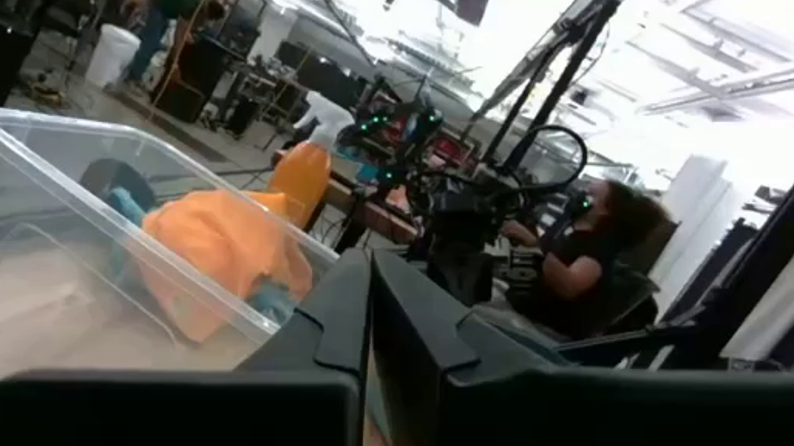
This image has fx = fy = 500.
Operator: If the photo were flipped horizontally, which side would the orange towel at pixel (212, 229) be on, right or left?
Robot: Right
Operator: Should a planner that only sees the left half of the picture be able to grasp the orange towel at pixel (212, 229)?
Robot: Yes
